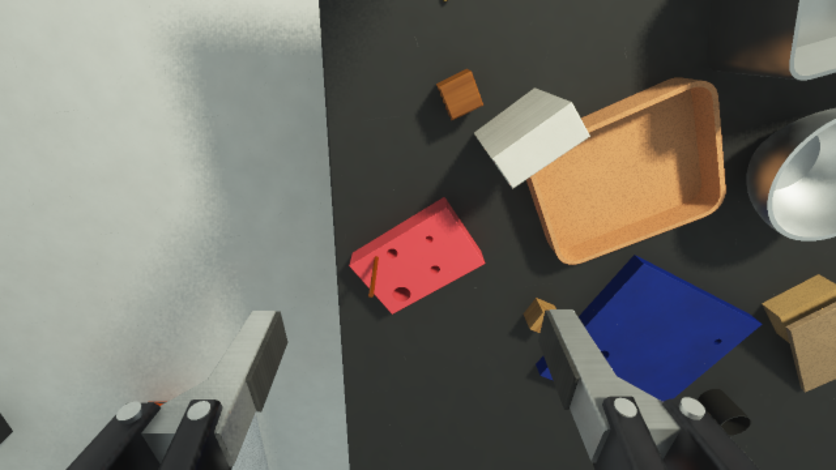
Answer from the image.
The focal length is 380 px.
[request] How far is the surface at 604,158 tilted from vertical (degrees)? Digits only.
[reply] 90
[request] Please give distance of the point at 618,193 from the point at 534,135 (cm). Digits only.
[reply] 16
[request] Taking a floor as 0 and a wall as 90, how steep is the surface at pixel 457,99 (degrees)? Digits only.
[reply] 0
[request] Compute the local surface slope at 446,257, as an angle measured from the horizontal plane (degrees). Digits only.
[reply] 0
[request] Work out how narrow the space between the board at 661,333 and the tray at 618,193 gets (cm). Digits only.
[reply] 4
